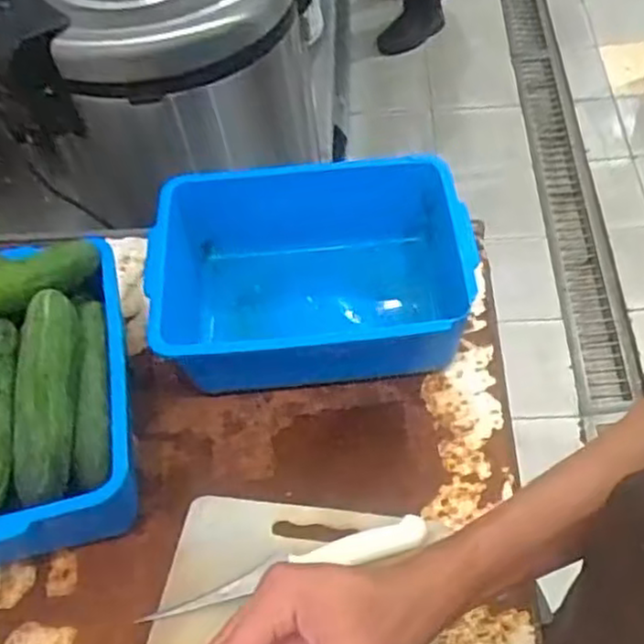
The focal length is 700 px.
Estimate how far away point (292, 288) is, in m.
0.660
